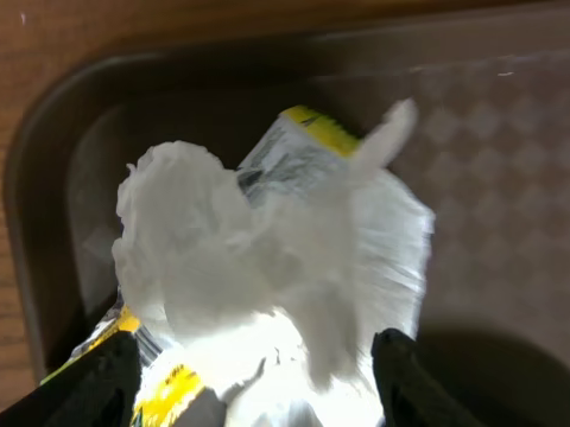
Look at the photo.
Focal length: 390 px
Input: Figure out the distance from the fingertips to the crumpled tissue at x=251, y=273.
(A) 0.009 m
(B) 0.002 m
(C) 0.004 m
(D) 0.019 m
Output: D
Input: Given the gripper's current pointing direction, how far ahead of the fingertips is the brown serving tray at x=536, y=178?
(A) 0.158 m
(B) 0.034 m
(C) 0.073 m
(D) 0.016 m
Output: C
Input: how should u move the fingers to reach the yellow-green wrapper at x=309, y=125 (side, height, depth)
(A) left by 0.021 m, then up by 0.041 m, then forward by 0.066 m
(B) right by 0.021 m, then up by 0.041 m, then forward by 0.066 m
(C) left by 0.021 m, then down by 0.041 m, then forward by 0.066 m
(D) right by 0.021 m, then down by 0.041 m, then forward by 0.066 m
Output: B
